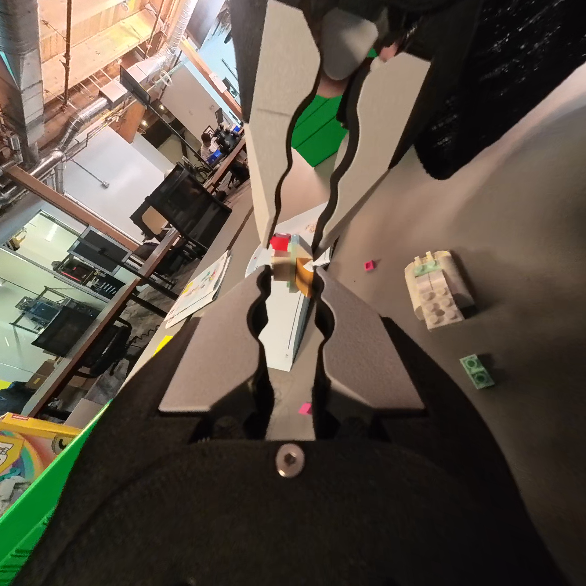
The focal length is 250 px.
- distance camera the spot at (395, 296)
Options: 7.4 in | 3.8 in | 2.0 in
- 7.4 in
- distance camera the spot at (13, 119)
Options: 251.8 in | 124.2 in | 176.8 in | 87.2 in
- 124.2 in
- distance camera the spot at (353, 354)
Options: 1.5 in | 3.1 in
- 3.1 in
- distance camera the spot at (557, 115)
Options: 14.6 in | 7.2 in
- 7.2 in
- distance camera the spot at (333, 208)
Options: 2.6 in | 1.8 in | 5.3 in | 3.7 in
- 5.3 in
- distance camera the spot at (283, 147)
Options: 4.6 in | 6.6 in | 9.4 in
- 4.6 in
